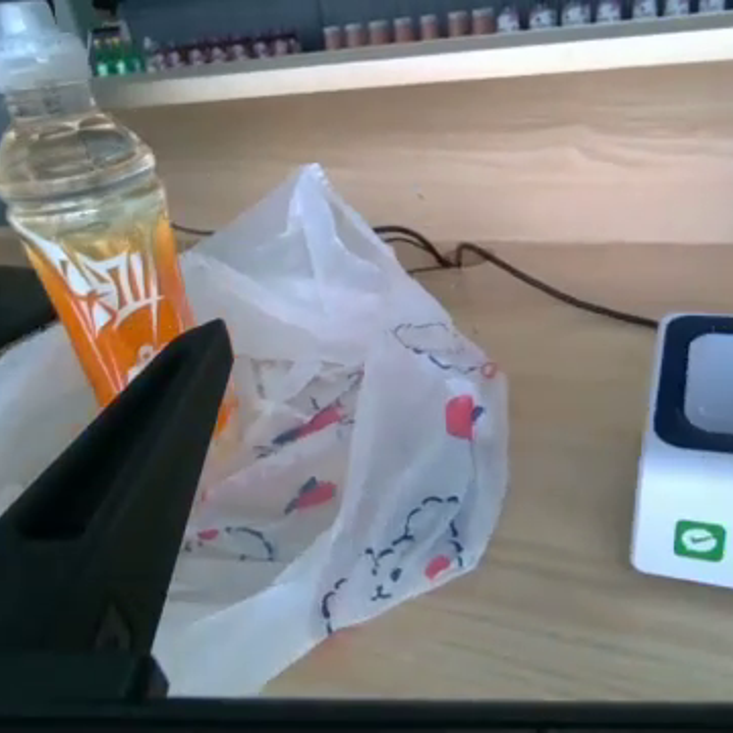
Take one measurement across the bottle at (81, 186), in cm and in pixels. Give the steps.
Actual size ~ 6.4 cm
Opposite edges: (9, 223), (149, 153)
Apparent size = sqrt((149 - 9)**2 + (223 - 153)**2) = 157 px
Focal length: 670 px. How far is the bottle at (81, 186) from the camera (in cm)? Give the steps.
Depth = focal length * actual size / apparent size = 670 * 6.4 / 157 = 27.3 cm
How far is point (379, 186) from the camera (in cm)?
61.3
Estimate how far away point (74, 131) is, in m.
0.27
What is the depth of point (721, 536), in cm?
24.2
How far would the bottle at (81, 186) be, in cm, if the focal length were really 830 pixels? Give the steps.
Depth = focal length * actual size / apparent size = 830 * 6.4 / 157 = 33.8 cm
